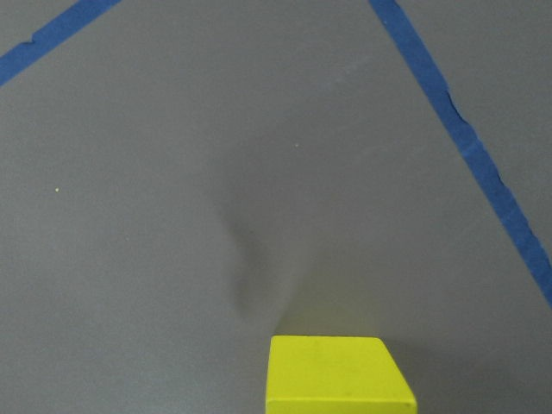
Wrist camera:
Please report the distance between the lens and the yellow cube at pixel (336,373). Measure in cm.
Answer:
approx. 14.8 centimeters
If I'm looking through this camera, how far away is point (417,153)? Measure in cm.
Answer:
approx. 17.4 centimeters
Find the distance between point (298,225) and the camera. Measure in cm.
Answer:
approx. 17.8 centimeters
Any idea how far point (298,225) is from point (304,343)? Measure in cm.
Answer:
approx. 5.2 centimeters
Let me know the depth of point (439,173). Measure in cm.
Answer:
approx. 17.4 centimeters
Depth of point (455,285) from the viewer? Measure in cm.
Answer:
approx. 17.9 centimeters
